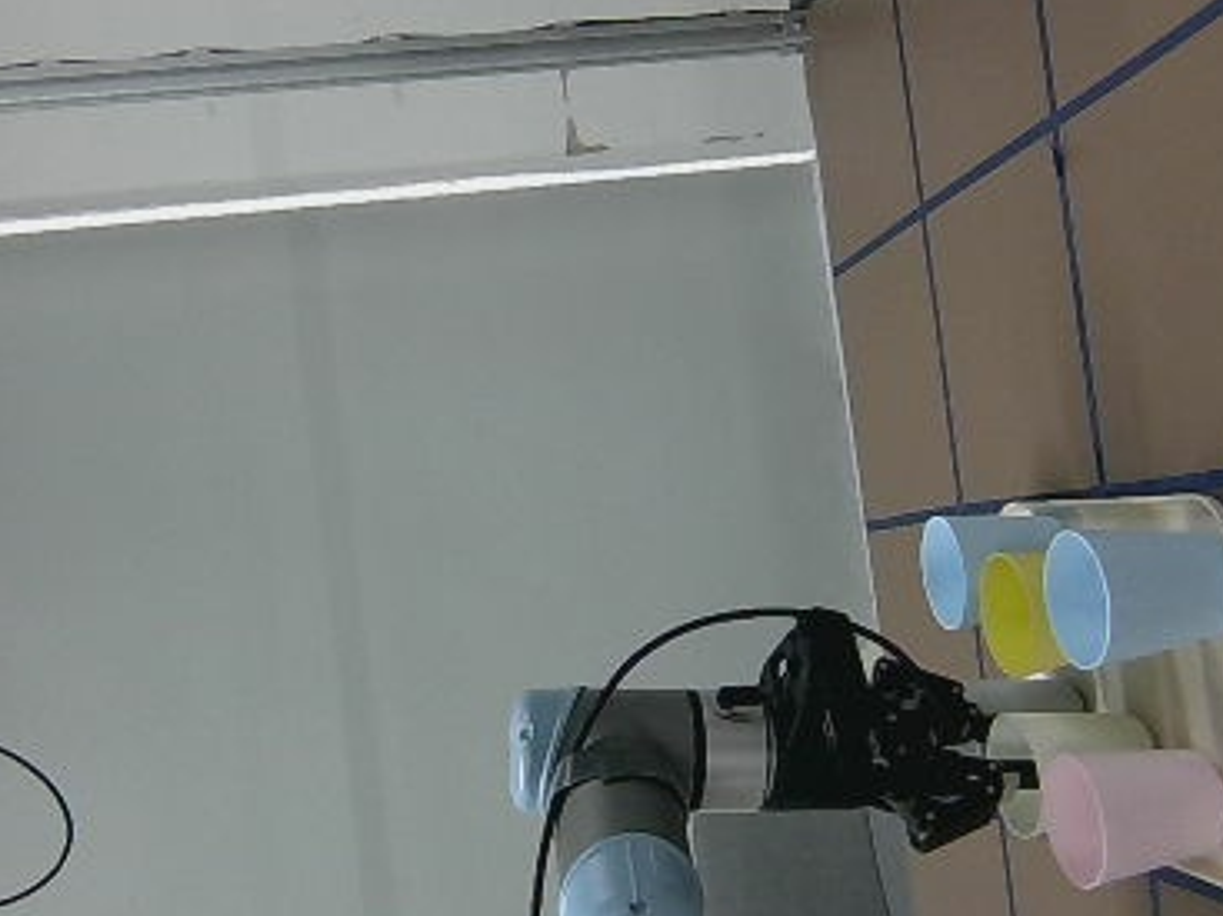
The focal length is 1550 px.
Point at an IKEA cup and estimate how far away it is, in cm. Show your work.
Position in the image: (1134, 591)
Edge pixels: (1138, 531), (1138, 654)
Span in pixels = 654 - 531 = 123 px
Real span: about 6.6 cm
Depth = focal length * real span / span in pixels = 1550 * 6.6 / 123 = 83.2 cm
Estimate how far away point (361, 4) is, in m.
2.606
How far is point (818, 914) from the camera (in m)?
1.955
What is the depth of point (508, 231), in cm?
264.8
